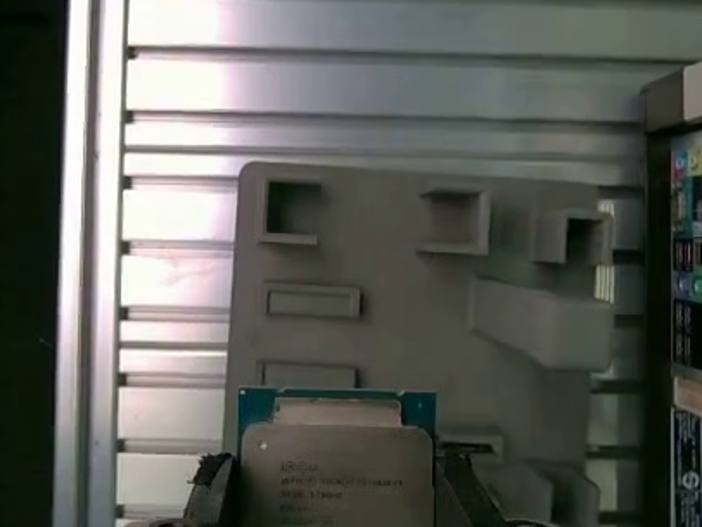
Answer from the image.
Find the depth of the fixture tray at column 434, row 292. (Unit: inches) Approximately 16.5 inches
Which is the more distant of pixel column 52, row 161 and the cpu at column 332, row 508? Pixel column 52, row 161
What is the depth value of pixel column 670, row 444, in inches? Approximately 16.7 inches
need distance pixel column 249, row 215 to the fixture tray at column 434, row 292
(Unit: inches) Approximately 4.7 inches
